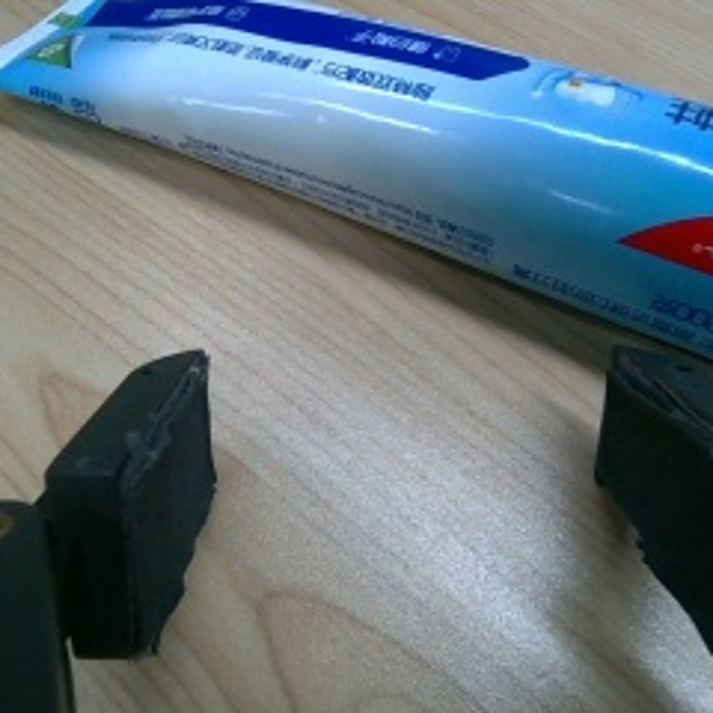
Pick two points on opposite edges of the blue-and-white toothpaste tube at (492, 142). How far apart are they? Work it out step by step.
Physical size ≈ 3.6 cm
Endpoints: (460, 257), (518, 54)
Apparent size = √((518 - 460)² + (257 - 54)²) = 211 px
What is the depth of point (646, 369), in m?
0.08
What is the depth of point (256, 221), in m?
0.14
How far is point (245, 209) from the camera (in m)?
0.14
